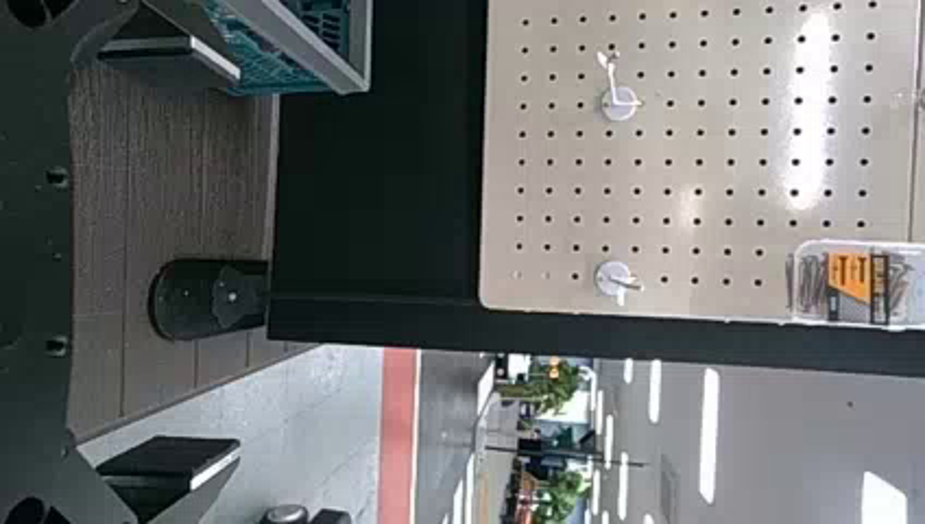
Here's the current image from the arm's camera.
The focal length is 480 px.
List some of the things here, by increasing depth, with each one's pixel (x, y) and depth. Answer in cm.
1. clear plastic box: [878, 284], 35.6 cm
2. black panel foot: [188, 300], 42.8 cm
3. teal plastic basket: [267, 68], 43.3 cm
4. white hook: [614, 278], 46.8 cm
5. white hook: [618, 103], 46.9 cm
6. beige pegboard: [651, 158], 47.2 cm
7. green potted plant: [553, 385], 490.2 cm

